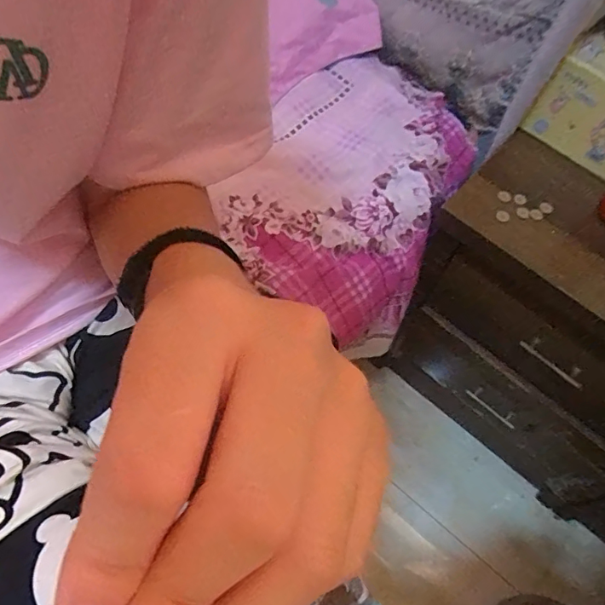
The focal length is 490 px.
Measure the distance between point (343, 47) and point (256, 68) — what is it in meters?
0.452

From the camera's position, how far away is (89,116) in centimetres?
25.2

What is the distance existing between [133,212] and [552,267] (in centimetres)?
44.8

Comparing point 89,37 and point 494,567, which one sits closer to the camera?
point 89,37

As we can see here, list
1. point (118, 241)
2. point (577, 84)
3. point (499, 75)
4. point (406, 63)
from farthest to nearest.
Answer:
point (406, 63) → point (499, 75) → point (577, 84) → point (118, 241)

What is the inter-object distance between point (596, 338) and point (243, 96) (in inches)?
19.46

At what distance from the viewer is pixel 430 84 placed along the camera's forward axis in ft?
2.361

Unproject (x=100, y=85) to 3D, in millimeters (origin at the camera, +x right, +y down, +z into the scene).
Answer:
(-96, -100, 242)

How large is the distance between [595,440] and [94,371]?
673 mm

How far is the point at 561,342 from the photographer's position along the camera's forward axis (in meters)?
0.618

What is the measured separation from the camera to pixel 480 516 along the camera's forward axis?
892mm

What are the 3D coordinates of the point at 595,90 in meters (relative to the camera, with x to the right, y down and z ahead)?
(0.327, -0.231, 0.579)

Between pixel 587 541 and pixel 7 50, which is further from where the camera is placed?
pixel 587 541

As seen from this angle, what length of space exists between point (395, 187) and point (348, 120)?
118mm

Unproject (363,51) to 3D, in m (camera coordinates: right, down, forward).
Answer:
(0.084, -0.340, 0.720)

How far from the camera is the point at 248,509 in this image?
0.288 ft

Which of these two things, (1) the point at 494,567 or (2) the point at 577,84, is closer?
(2) the point at 577,84

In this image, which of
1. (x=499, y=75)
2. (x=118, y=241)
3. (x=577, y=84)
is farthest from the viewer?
(x=499, y=75)

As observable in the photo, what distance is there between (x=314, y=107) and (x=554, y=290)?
1.277 feet

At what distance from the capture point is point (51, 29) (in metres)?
0.212

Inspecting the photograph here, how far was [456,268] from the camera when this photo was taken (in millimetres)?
683

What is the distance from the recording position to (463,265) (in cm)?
66.5

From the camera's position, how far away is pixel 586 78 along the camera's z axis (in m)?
0.586
